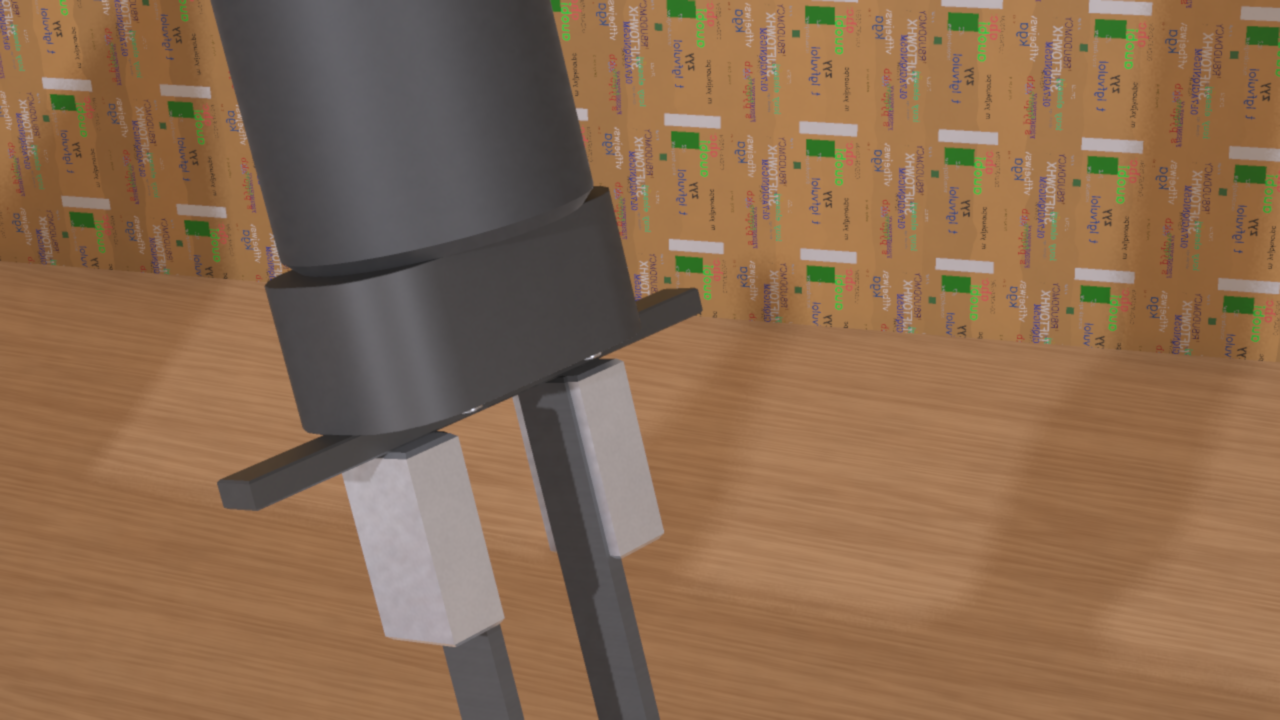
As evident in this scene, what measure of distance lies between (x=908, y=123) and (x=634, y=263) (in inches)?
15.70

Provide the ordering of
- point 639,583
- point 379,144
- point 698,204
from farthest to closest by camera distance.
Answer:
point 698,204, point 639,583, point 379,144

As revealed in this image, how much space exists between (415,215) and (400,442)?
0.048 meters

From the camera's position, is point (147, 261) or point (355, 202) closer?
point (355, 202)

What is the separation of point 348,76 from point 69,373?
2.483m

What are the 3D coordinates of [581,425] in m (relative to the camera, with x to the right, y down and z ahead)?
(-0.012, 0.014, 0.488)

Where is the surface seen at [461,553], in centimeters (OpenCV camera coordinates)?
(-3.6, 3.9, 46.2)

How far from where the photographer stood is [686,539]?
7.987ft

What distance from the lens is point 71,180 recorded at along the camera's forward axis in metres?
3.051

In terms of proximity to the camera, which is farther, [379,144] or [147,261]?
[147,261]

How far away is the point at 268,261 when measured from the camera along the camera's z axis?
303.1cm

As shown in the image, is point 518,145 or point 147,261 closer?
point 518,145

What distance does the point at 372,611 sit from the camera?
233.5 centimetres

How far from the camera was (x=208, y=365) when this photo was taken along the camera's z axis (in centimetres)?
283.7

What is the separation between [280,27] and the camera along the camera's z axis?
1.429 feet

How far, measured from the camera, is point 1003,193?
272.9 centimetres

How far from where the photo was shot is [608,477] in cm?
49.0

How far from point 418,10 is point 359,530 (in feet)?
0.354

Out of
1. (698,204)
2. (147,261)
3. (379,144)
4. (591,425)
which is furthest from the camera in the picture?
(147,261)

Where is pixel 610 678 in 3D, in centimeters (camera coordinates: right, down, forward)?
(-0.6, 6.9, 50.6)

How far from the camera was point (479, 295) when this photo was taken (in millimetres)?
451

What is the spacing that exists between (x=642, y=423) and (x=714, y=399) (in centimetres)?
9.9

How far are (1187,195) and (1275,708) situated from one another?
745 millimetres
